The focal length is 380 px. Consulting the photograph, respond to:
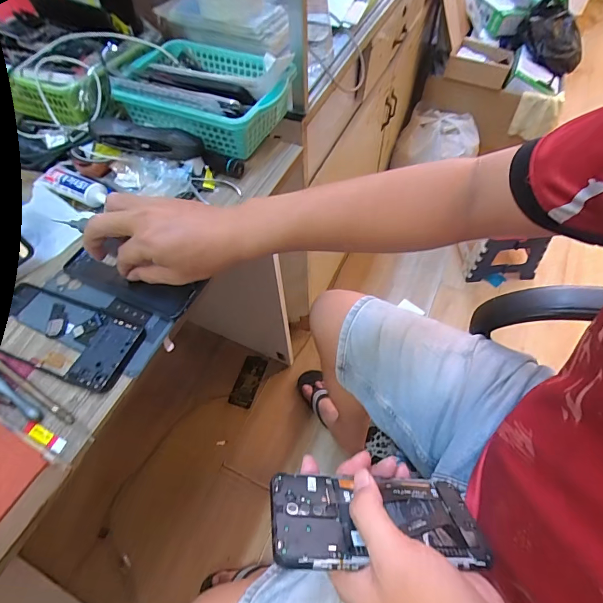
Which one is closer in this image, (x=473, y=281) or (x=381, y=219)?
(x=381, y=219)

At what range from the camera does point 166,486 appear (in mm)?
969

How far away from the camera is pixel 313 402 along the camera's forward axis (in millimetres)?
1047

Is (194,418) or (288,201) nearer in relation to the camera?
(288,201)

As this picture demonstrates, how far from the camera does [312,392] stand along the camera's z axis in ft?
3.510

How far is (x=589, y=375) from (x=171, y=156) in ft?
1.654

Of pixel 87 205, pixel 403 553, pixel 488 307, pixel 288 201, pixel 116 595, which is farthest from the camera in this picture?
pixel 116 595

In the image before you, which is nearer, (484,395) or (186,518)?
(484,395)

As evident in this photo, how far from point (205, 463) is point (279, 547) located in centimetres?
83.1

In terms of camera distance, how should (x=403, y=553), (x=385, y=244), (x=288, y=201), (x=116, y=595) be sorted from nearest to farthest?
(x=403, y=553)
(x=288, y=201)
(x=385, y=244)
(x=116, y=595)

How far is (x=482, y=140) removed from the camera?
139.5 cm

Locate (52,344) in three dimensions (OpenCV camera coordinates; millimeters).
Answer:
(-253, 43, 386)

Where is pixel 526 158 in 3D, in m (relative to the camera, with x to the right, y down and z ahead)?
(0.197, -0.125, 0.332)

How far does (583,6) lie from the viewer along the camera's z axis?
77.60 inches

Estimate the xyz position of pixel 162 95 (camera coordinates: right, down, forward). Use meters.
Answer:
(-0.180, -0.267, 0.490)

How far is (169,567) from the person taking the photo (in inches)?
34.85

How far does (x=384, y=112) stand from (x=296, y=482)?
1.114 meters

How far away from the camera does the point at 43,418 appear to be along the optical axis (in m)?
0.343

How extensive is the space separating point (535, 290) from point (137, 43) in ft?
2.290

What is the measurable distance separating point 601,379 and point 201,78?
0.547 m

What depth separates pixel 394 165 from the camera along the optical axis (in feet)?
4.622

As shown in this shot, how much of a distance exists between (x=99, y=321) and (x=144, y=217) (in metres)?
0.127

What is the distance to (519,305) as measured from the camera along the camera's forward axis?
539 mm
